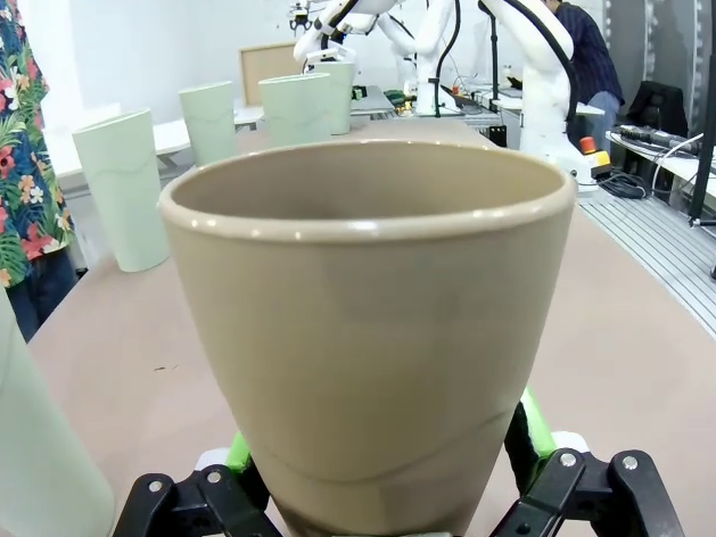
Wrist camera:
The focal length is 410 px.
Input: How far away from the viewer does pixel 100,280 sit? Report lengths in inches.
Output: 15.4 in.
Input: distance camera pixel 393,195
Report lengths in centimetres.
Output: 11.5 cm.
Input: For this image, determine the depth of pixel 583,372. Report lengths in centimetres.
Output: 23.9 cm.
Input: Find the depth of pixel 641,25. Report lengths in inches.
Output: 99.0 in.
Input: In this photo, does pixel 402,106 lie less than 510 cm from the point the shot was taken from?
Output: Yes.
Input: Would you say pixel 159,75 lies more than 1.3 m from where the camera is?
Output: Yes.
